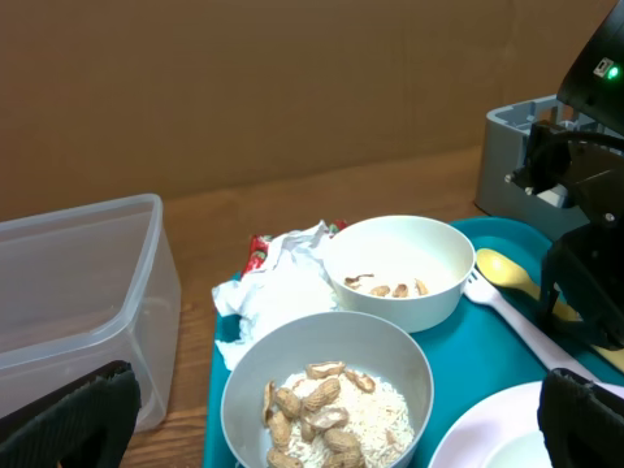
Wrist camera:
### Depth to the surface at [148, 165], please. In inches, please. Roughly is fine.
Close to 24 in.

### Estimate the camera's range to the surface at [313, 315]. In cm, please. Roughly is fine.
It's 28 cm away.

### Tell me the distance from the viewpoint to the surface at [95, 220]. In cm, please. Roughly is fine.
Its depth is about 38 cm.

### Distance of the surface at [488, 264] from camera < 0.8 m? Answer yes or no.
Yes.

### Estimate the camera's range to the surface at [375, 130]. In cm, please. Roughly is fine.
Its depth is about 60 cm.

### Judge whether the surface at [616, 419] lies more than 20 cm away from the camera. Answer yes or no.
No.

